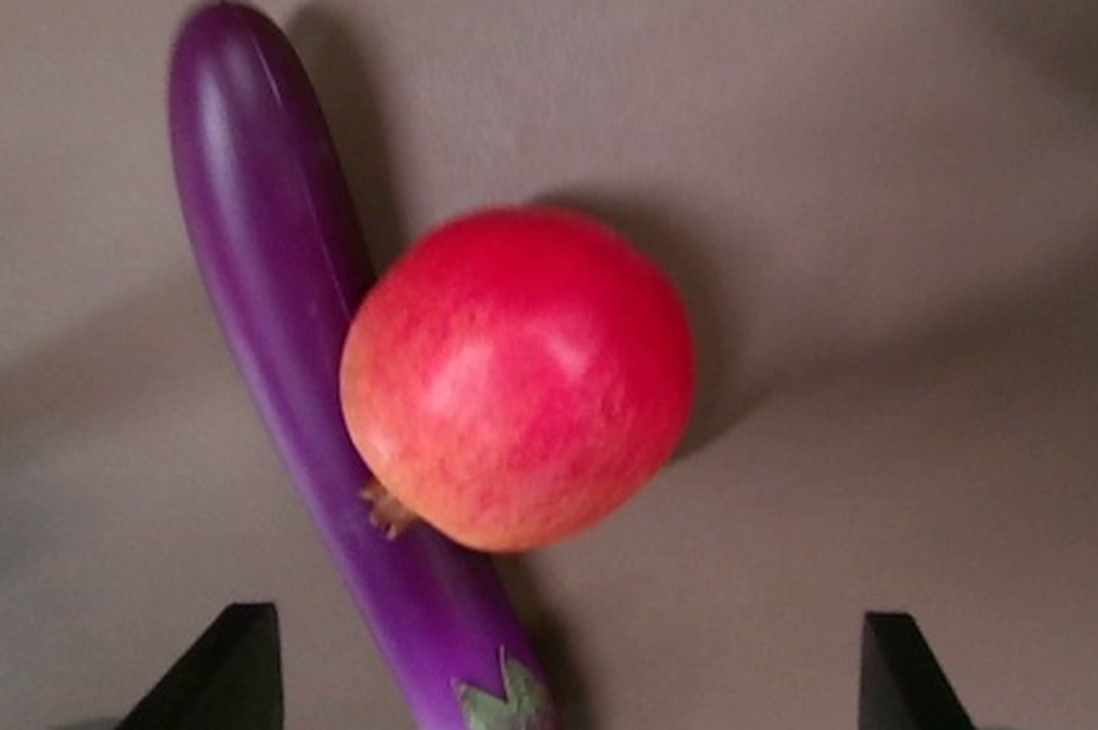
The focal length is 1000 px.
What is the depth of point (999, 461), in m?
0.26
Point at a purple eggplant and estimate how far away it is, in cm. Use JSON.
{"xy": [273, 232], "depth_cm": 23.3}
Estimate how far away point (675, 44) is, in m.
0.25
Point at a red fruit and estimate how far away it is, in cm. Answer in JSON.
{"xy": [520, 356], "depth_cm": 20.2}
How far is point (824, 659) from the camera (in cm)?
27.4
